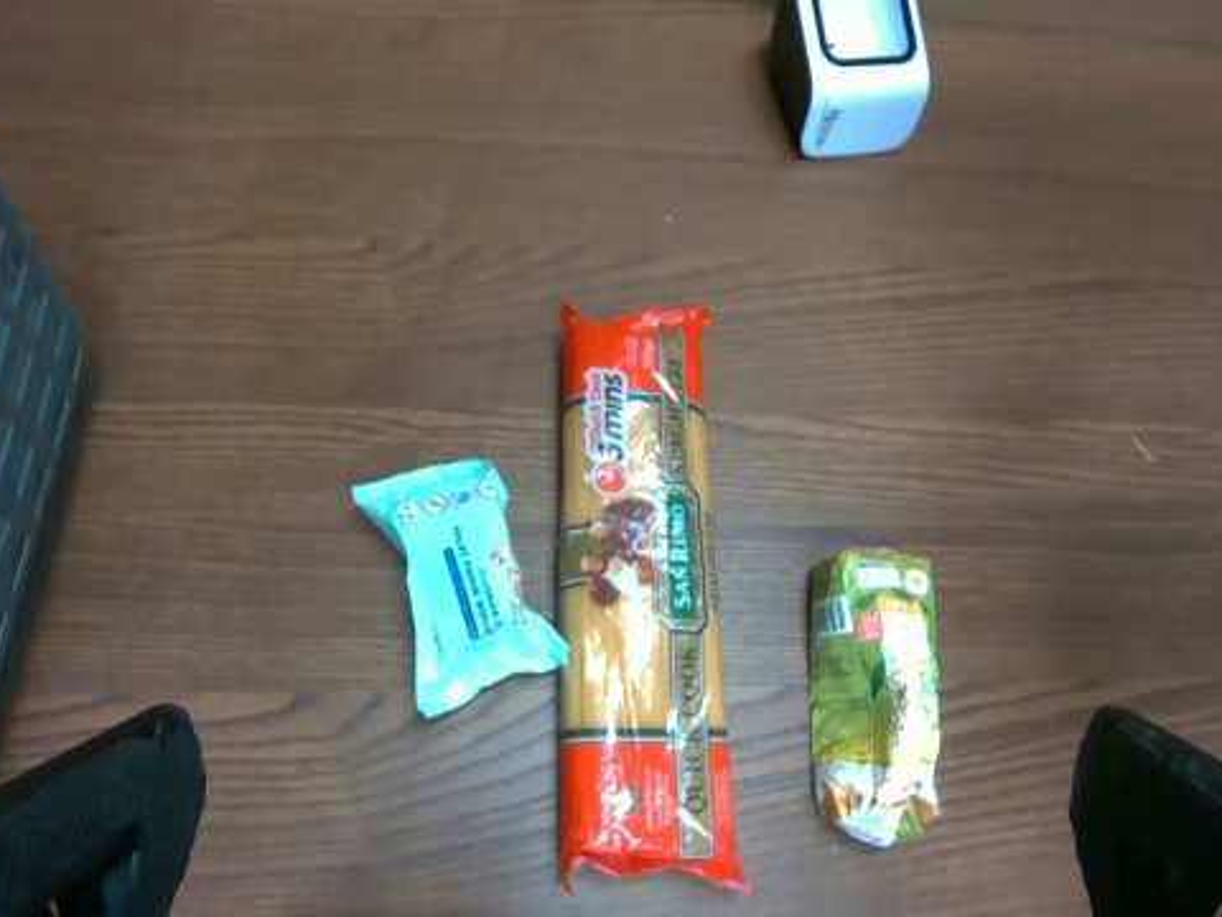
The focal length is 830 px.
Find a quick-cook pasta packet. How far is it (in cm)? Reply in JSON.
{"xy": [647, 780], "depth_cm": 38.6}
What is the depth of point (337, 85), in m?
0.58
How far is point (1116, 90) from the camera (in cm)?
67.3
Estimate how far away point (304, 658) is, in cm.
42.0
